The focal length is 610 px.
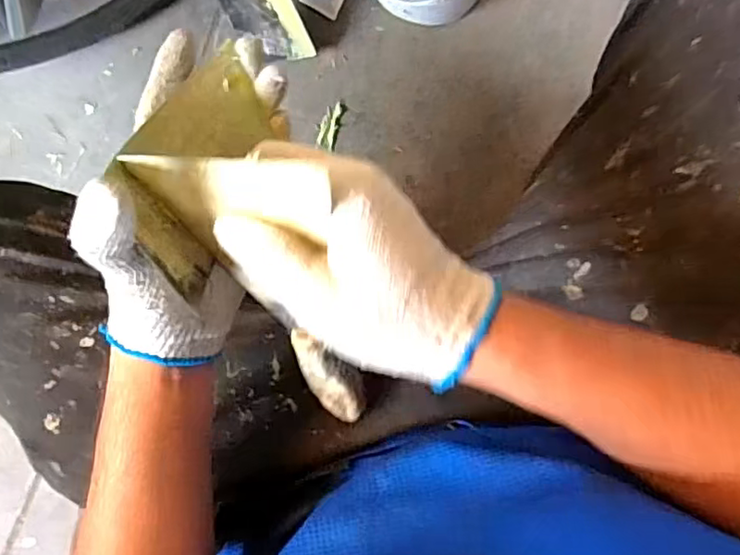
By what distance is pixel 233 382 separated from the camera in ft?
1.342

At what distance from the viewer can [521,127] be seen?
2.508 ft

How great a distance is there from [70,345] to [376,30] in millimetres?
553

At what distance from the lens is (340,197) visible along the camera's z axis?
0.248 meters

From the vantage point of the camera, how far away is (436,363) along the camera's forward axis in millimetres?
268

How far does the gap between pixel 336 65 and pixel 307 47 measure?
45 mm

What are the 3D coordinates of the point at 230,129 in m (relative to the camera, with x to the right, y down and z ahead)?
(-0.079, -0.083, 0.334)

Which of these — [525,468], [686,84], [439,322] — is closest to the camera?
[439,322]

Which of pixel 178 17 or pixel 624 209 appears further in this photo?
pixel 178 17

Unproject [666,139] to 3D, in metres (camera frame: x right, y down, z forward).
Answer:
(0.172, -0.082, 0.377)

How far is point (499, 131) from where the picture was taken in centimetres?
76.5

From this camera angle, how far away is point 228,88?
1.086 ft

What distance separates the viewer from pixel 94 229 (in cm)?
24.2

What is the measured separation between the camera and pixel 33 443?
0.402 meters

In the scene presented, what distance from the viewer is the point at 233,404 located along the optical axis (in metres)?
0.408

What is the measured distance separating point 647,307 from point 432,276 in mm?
184

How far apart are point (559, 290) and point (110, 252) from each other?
264 millimetres

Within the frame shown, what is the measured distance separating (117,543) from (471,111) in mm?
619

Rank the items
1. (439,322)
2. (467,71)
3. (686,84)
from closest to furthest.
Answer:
1. (439,322)
2. (686,84)
3. (467,71)

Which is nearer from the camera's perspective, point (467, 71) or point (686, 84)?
point (686, 84)

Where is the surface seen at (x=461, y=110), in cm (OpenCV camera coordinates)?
(10.9, -20.7, 76.3)

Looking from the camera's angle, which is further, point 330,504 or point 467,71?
point 467,71

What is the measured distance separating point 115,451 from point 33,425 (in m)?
0.124
